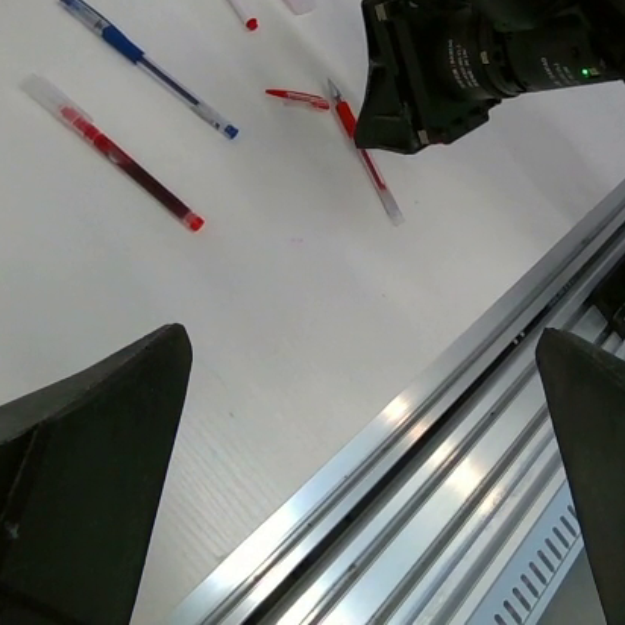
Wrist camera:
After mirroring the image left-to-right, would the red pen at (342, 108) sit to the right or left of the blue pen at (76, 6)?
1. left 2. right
1

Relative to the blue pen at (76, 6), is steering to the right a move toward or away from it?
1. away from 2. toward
1

